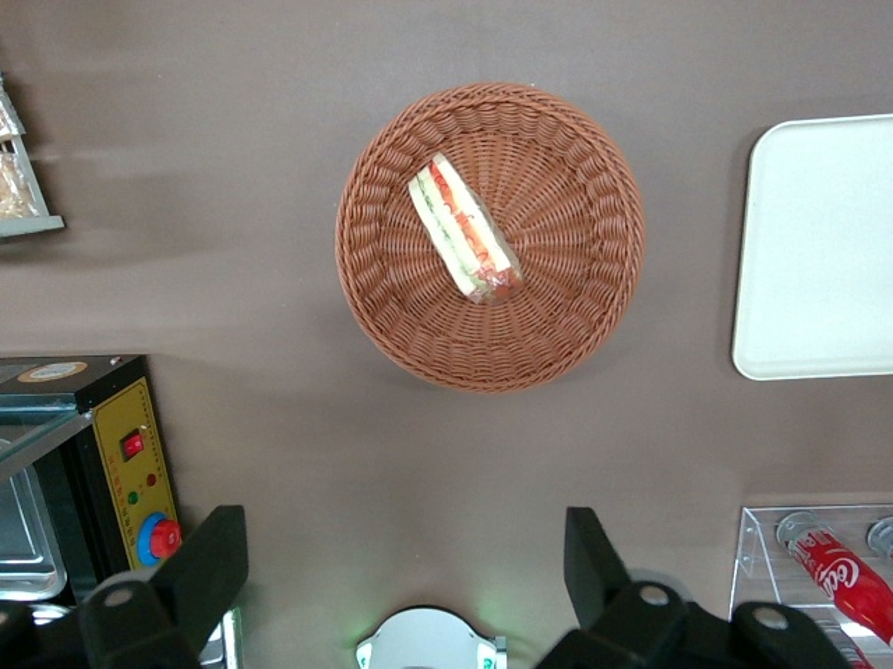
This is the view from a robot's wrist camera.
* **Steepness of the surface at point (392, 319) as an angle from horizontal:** 57 deg
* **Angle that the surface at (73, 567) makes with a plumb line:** 86 deg
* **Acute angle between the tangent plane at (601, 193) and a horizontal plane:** 62 deg
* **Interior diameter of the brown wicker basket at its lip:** 27 centimetres
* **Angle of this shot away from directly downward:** 17 deg
